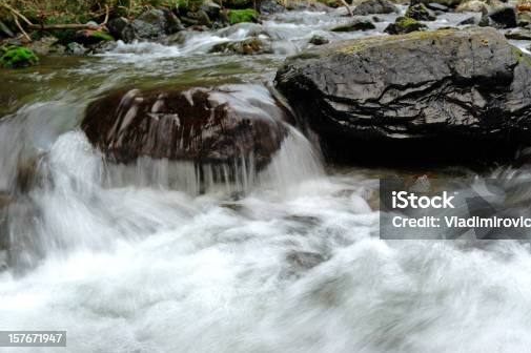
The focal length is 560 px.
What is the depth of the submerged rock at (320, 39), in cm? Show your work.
Edge pixels: (309, 39), (329, 42)
Real span ≈ 25.2 cm
Apparent span = √((329 − 309)² + (42 − 39)²) = 20 px
Depth = focal length × real span / apparent span = 560 × 25.2 / 20 = 705.6 cm
